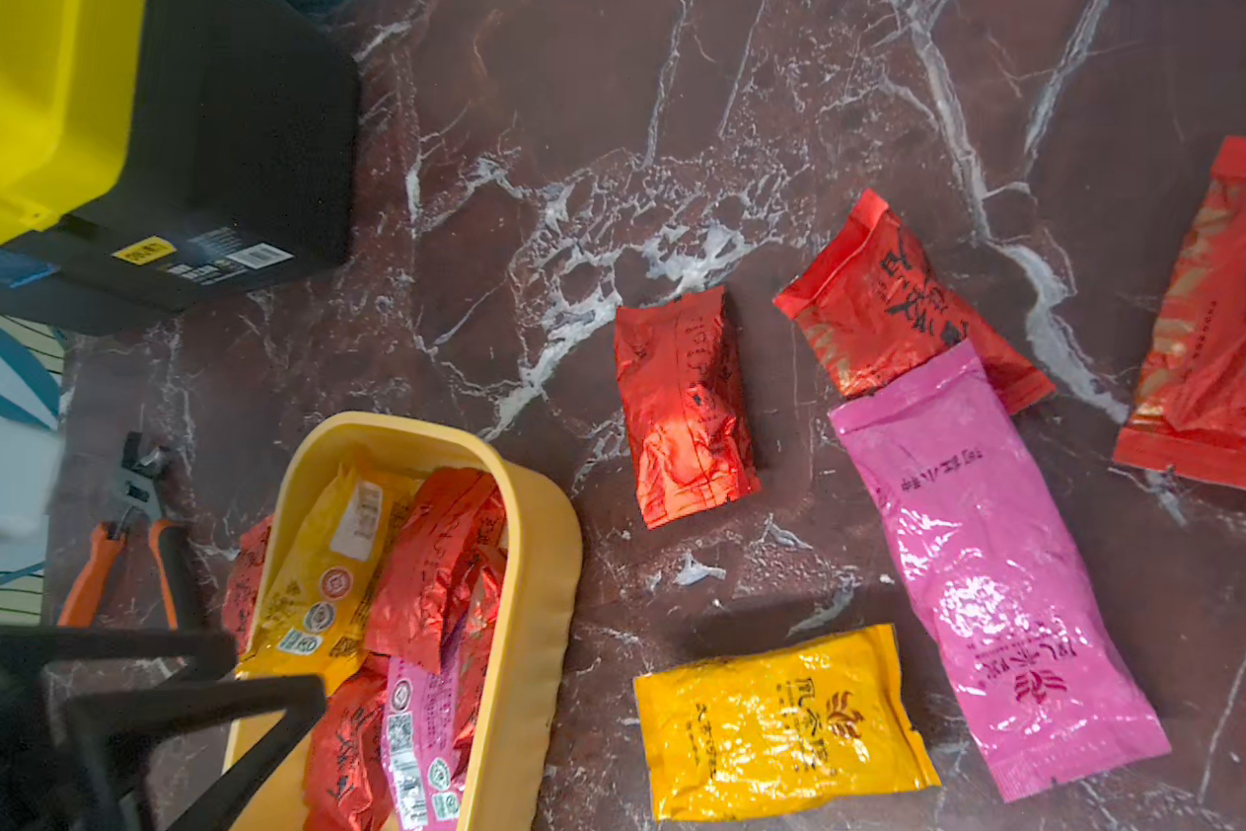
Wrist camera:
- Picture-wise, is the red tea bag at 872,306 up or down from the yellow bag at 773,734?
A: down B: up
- B
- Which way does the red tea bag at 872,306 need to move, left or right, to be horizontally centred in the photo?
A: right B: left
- B
